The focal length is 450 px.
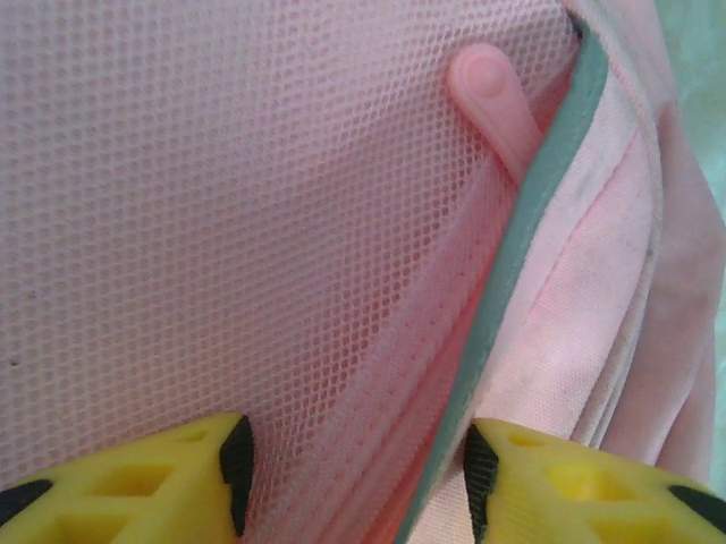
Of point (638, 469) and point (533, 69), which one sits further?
point (533, 69)

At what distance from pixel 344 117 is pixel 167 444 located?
0.066 metres

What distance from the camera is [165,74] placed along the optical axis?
0.230 ft

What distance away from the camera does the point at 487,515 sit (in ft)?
0.261

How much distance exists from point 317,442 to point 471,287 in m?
0.044

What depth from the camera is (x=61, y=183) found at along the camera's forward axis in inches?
2.63

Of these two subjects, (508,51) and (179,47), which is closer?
(179,47)

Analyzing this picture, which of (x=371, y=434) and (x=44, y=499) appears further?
(x=371, y=434)

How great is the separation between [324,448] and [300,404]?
0.033 feet

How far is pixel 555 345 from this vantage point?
0.110 m

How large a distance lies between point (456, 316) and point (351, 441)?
0.033 metres

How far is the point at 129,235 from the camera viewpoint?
7.2 cm

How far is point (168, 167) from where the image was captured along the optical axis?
73 mm

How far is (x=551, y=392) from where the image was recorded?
0.113 m

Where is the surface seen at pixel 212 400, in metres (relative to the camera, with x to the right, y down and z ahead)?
(-0.026, 0.023, 0.082)

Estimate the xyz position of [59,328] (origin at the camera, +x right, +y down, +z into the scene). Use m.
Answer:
(-0.047, 0.008, 0.070)

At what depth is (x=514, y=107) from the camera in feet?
0.305

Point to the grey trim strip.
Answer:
[533, 215]
